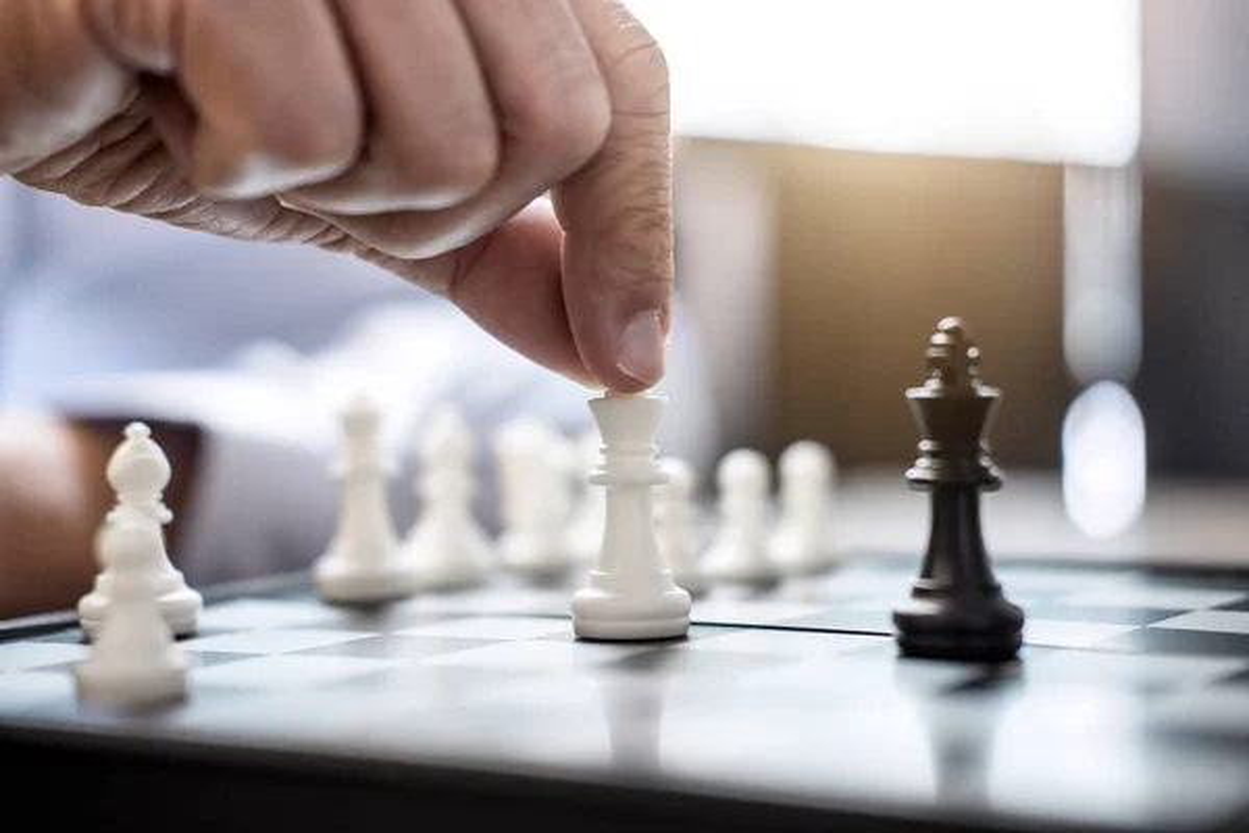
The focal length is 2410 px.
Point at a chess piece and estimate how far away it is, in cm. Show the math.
Position in the image: (956, 532)
Edge pixels: (952, 319), (960, 657)
Size in the image = sqrt((960 - 952)^2 + (657 - 319)^2) = 338 px
True size ≈ 7.5 cm
Depth = focal length * true size / size in the image = 2410 * 7.5 / 338 = 53.5 cm
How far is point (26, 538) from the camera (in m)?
0.724
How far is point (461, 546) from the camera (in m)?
0.716
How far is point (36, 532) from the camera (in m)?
0.728
